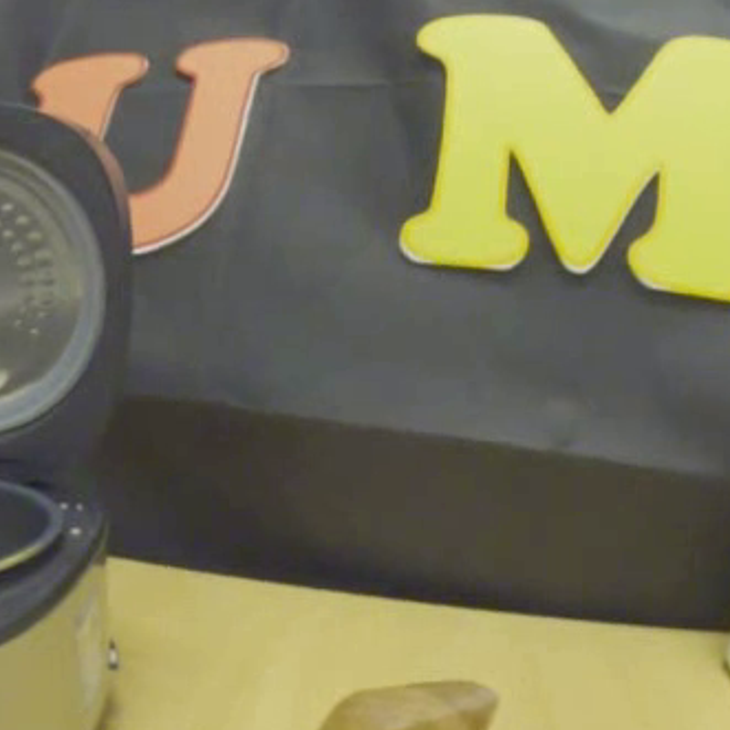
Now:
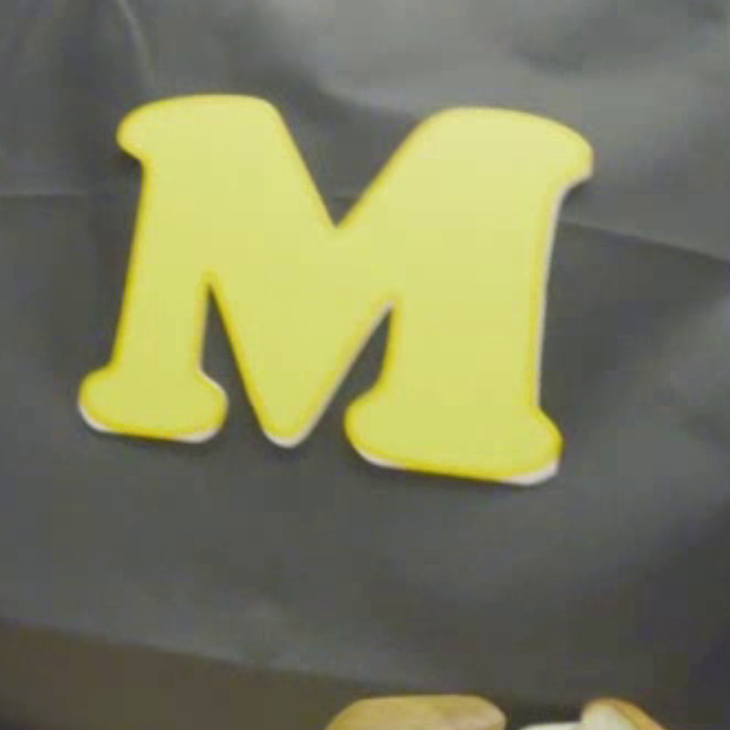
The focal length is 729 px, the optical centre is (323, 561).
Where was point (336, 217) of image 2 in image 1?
[608, 107]
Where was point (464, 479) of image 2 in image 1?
[722, 303]
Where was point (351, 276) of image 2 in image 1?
[624, 150]
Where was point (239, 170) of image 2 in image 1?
[526, 70]
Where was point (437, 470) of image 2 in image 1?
[701, 295]
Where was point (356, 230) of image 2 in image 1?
[624, 117]
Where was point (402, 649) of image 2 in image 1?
[678, 436]
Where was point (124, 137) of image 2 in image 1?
[422, 42]
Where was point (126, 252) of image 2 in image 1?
[437, 126]
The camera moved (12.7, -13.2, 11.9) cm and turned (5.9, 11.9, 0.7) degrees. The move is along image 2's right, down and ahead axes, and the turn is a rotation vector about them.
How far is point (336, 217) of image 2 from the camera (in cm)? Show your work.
In image 1: (608, 107)
Lens distortion: too large to triangulate
Depth by eye: about 48.0 cm
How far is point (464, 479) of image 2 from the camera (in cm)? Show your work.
In image 1: (722, 303)
Lens distortion: too large to triangulate
Depth by eye: about 50.0 cm
